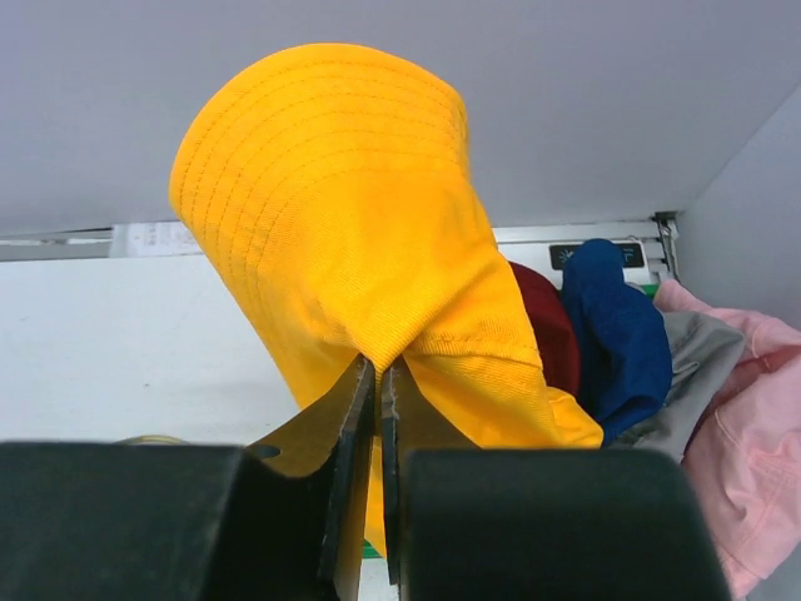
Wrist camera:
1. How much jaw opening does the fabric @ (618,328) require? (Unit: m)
0.066
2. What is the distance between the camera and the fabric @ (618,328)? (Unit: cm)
37.9
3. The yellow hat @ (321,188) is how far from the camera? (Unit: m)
0.150
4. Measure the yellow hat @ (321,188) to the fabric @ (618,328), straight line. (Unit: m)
0.304
